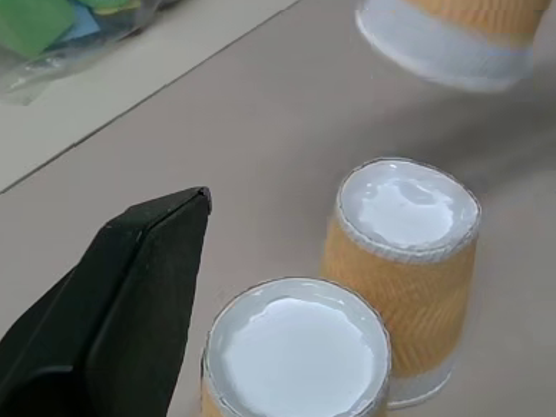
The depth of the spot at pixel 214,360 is sixteen centimetres.
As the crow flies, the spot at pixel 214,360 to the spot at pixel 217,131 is twenty-two centimetres.
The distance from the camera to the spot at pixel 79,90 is thirty-nine centimetres.
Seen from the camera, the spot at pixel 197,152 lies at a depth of thirty-four centimetres.
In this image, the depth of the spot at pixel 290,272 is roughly twenty-seven centimetres.
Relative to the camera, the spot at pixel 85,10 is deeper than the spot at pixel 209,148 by seven centimetres.
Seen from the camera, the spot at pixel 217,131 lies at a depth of thirty-six centimetres.
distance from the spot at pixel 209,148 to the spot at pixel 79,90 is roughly eleven centimetres
